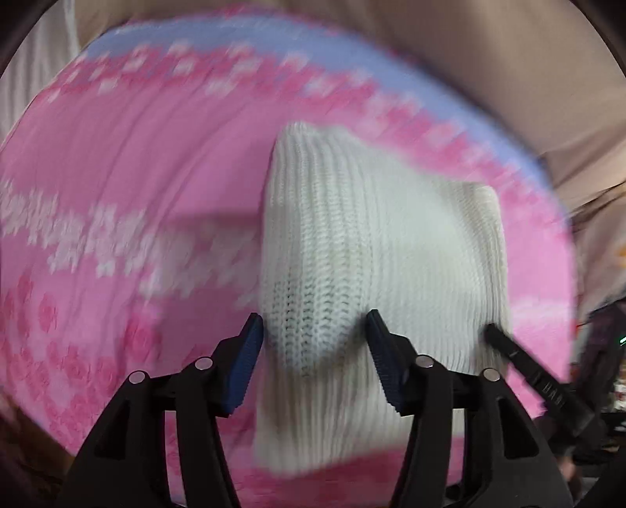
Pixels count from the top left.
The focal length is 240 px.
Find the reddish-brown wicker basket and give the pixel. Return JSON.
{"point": null}

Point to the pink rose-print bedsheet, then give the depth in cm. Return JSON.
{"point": [137, 203], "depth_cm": 18}

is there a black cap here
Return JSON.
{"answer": false}

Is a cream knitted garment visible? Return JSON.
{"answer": true}

